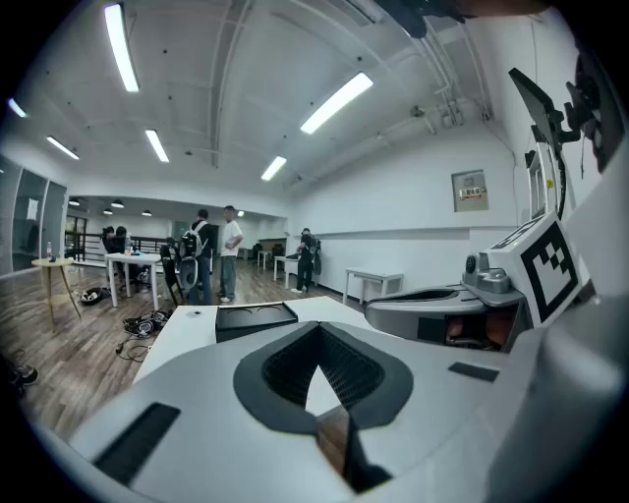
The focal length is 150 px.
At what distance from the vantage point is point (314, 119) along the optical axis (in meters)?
1.686

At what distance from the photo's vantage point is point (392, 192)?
2.294 m

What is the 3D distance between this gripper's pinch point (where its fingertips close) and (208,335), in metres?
0.486

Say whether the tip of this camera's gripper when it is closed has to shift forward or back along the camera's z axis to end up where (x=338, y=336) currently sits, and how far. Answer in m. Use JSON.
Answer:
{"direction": "back", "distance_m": 0.027}

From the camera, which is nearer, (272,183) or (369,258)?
(369,258)

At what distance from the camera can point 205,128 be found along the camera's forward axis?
2.195 m

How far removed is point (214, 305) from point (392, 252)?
308.2cm

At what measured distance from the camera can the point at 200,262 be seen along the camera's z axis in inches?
75.72

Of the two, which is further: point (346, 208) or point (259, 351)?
point (346, 208)

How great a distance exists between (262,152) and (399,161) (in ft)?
10.127

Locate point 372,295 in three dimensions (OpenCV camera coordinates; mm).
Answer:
(1042, 829, 2565)

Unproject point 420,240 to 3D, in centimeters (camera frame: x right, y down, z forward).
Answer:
(156.2, -14.8, 196.8)

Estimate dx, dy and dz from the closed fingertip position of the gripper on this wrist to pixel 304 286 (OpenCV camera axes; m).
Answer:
(-0.296, 0.837, 3.461)

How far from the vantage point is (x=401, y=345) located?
6.4cm

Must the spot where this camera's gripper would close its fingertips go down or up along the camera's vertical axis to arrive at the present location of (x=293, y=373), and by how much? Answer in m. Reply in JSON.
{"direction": "down", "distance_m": 0.021}

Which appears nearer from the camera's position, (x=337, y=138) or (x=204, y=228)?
(x=204, y=228)

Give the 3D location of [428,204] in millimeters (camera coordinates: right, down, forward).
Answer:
(1638, -663, 1830)

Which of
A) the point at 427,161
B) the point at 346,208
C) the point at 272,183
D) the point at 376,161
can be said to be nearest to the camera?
the point at 427,161

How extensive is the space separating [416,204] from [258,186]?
14.465ft

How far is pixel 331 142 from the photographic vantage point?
2734mm

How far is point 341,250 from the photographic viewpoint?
3.293m

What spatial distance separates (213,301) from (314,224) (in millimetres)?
3006

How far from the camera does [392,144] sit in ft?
7.285

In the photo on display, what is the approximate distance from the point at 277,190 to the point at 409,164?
403.9 cm

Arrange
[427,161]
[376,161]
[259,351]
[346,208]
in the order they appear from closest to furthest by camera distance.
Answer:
[259,351], [427,161], [376,161], [346,208]

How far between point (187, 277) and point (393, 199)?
346.9 cm

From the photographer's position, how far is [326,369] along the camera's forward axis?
0.295 ft
